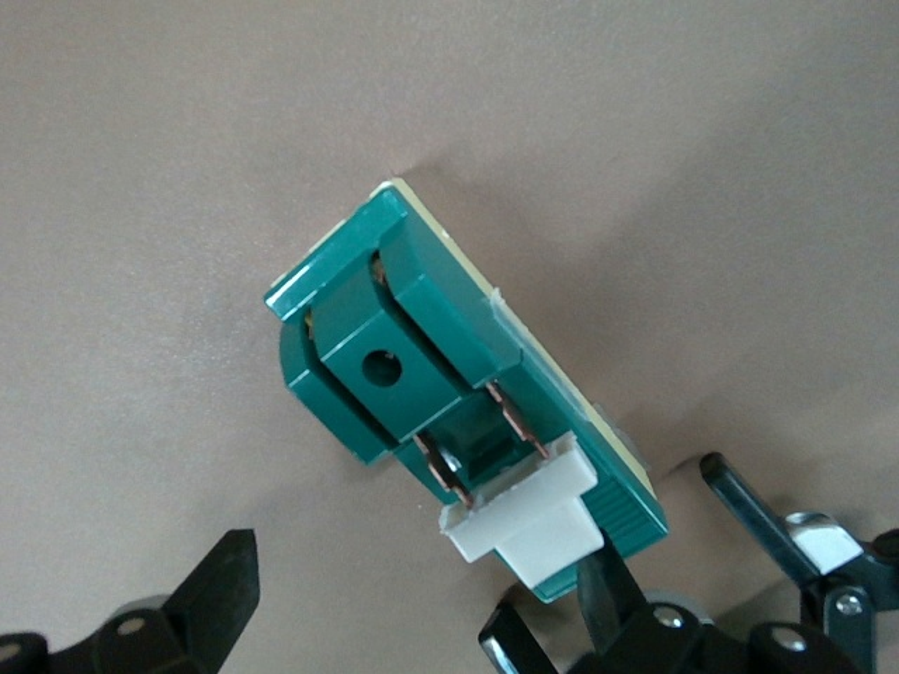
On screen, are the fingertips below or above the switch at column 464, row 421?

below

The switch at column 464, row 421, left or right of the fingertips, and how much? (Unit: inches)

right by 0.5

